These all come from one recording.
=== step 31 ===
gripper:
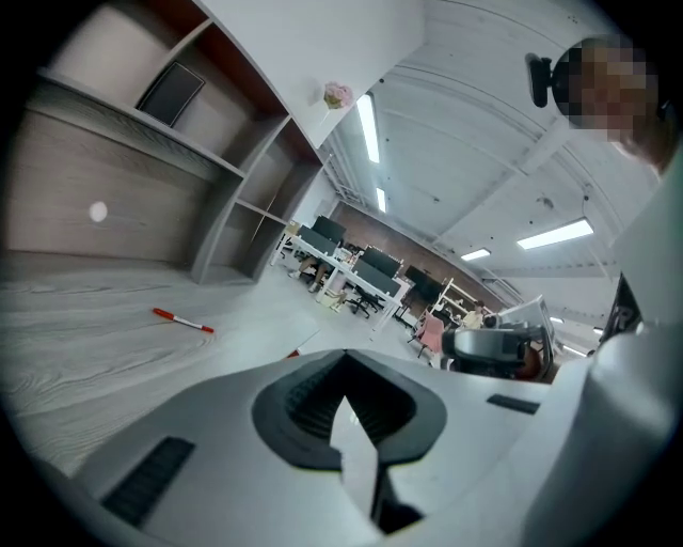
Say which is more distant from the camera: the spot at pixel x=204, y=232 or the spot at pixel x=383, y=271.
spot at pixel x=383, y=271
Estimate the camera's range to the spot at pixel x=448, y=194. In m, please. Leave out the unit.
2.47
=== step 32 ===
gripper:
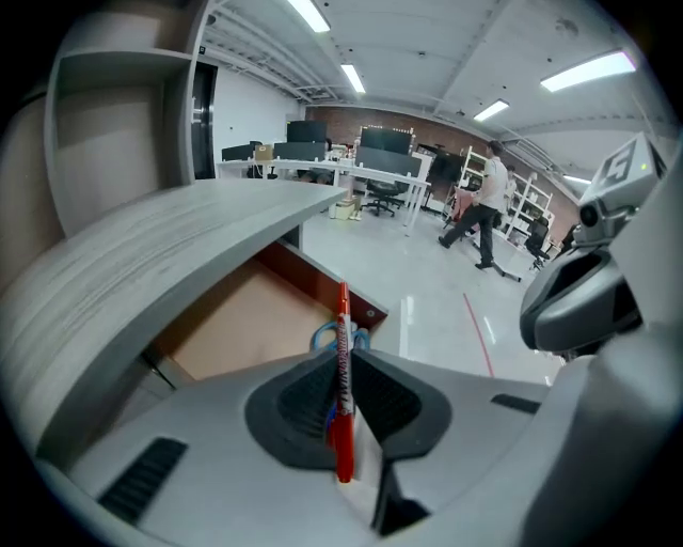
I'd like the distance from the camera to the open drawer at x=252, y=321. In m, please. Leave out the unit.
0.18
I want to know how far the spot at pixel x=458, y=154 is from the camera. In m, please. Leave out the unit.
3.05
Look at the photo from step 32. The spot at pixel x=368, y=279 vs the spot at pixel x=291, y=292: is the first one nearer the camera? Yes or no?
no
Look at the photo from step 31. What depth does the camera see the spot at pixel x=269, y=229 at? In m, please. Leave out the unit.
0.60
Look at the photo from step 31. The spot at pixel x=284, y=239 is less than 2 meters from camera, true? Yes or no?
no
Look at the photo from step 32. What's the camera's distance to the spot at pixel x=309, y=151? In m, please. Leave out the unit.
1.83
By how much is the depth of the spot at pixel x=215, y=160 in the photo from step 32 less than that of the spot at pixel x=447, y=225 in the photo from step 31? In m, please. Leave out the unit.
1.23
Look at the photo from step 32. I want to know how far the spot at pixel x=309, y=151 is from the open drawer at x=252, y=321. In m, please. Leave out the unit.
2.38
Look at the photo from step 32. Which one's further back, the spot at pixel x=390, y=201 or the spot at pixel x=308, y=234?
spot at pixel x=390, y=201
